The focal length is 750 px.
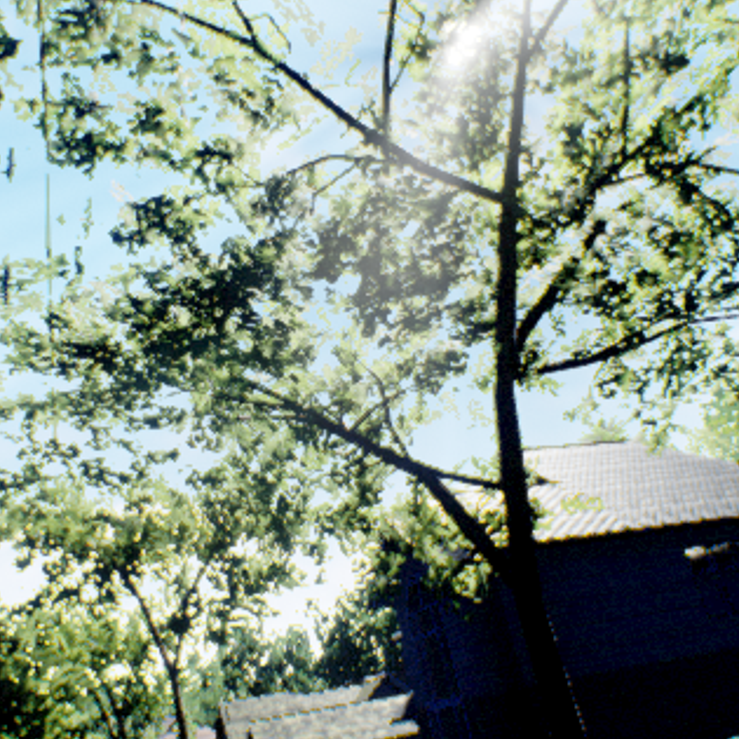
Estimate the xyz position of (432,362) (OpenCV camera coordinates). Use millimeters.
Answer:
(1153, -171, 14630)

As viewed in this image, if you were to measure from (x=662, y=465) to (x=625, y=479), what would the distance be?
8.16 feet

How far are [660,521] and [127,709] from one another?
1613 inches

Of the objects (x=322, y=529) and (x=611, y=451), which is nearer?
(x=322, y=529)

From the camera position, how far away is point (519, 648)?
66.5 feet

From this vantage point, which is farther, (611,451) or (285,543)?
(611,451)

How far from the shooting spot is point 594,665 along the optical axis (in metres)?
20.7

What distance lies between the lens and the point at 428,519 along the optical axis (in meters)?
13.2

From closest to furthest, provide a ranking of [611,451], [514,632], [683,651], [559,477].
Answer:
[514,632], [683,651], [559,477], [611,451]

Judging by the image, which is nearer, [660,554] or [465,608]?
[465,608]

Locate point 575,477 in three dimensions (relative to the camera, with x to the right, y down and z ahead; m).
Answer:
(6.87, 3.58, 26.62)

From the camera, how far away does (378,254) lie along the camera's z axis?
12152 millimetres

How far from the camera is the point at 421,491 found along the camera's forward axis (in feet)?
45.6

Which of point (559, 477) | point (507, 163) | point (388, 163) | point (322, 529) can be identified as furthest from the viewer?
point (559, 477)

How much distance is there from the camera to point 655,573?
2261cm

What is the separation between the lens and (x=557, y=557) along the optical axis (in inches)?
859

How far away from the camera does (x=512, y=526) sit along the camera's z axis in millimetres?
11861

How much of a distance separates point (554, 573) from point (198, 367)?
45.3 ft

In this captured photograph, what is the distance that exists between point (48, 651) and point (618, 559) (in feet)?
131

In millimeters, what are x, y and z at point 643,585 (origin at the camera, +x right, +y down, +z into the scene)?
(7547, 5961, 22320)

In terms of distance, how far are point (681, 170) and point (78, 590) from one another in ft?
125

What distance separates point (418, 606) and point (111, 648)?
4016cm

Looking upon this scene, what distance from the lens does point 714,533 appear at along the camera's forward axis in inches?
942
